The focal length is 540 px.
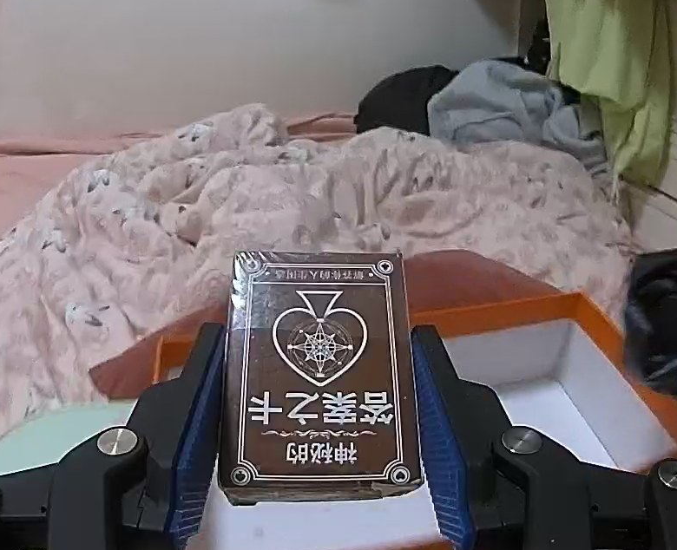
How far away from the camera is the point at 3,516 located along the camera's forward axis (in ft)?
0.210

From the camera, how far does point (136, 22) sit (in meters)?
1.150

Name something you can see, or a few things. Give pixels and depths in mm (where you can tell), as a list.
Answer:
- orange box (611, 343)
- card deck (320, 369): 107 mm

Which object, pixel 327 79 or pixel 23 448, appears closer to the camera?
pixel 23 448

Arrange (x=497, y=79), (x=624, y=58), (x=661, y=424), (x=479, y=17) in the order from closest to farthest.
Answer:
1. (x=661, y=424)
2. (x=624, y=58)
3. (x=497, y=79)
4. (x=479, y=17)

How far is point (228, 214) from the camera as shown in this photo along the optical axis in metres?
0.604

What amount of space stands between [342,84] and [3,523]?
1.383 metres

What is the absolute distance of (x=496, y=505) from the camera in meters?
0.072

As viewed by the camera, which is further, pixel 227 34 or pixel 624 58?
pixel 227 34

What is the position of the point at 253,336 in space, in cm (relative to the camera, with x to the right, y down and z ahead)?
(-1.7, 1.3, 11.0)

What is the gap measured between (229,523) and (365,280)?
0.173 meters

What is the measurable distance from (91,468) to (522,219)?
84.0 cm

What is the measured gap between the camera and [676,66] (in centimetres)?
82.3

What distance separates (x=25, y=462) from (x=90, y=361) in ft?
0.981

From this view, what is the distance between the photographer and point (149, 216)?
828 mm

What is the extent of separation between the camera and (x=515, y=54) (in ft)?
4.548

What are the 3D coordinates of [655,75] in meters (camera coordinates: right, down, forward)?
(0.616, -0.363, 0.845)

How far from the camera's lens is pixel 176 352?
25.1 cm
